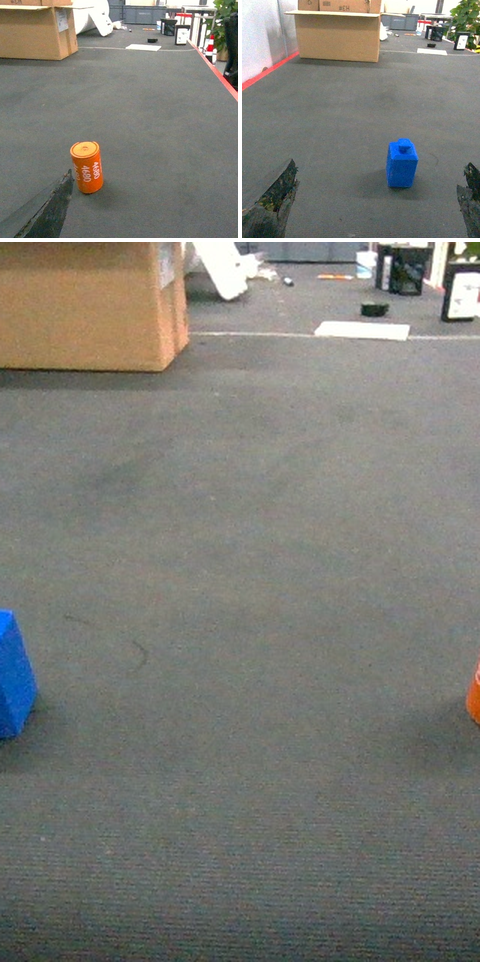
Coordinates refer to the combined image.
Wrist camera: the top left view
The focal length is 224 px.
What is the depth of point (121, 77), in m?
0.949
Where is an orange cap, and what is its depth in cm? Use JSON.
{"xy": [87, 167], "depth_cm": 34.9}
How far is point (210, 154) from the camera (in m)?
0.487
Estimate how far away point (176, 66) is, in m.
1.112
